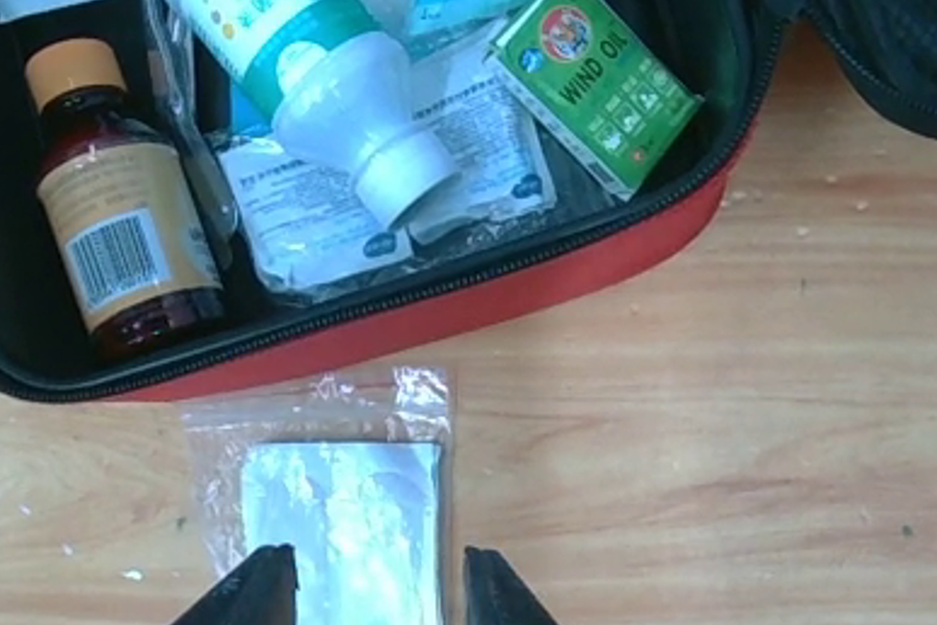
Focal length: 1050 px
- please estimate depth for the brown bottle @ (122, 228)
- Around 12.1 inches
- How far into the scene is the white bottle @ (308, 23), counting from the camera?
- Around 11.3 inches
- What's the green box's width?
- Around 1.4 inches
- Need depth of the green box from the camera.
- Around 11.6 inches
